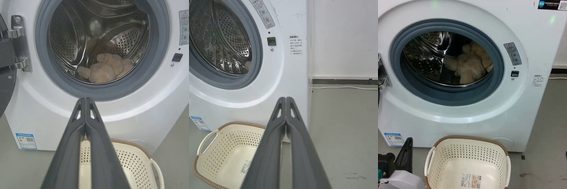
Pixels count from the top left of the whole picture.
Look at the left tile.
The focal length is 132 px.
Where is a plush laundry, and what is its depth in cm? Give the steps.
Pixel: (104, 70)
Edges: (84, 78), (123, 59)
Size in pixels = sqrt((123 - 84)**2 + (78 - 59)**2) = 43 px
True size ~ 22.0 cm
Distance from the camera = focal length * true size / size in pixels = 132 * 22.0 / 43 = 67.5 cm
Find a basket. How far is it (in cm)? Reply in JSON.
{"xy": [134, 162], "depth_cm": 52.9}
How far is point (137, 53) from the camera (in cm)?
71.5
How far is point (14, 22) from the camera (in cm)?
30.3
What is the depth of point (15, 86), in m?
0.387
